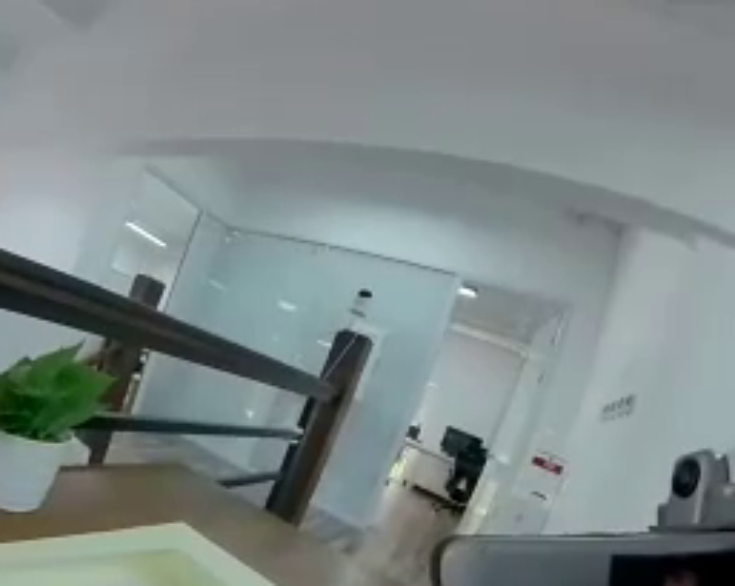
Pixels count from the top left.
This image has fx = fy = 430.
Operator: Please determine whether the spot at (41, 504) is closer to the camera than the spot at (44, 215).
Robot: yes
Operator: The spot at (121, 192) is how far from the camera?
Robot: The spot at (121, 192) is at a depth of 10.2 feet.
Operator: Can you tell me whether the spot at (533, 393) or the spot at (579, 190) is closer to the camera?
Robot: Of the spot at (579, 190) and the spot at (533, 393), the one nearer the lens is the spot at (579, 190).
